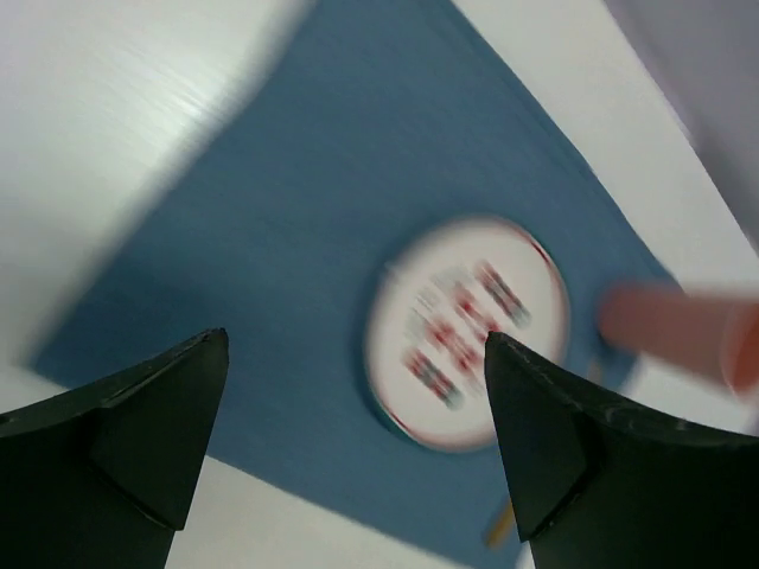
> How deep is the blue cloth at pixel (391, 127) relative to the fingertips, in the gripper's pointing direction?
8.9 inches
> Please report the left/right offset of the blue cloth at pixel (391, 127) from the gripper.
0.8 inches to the right
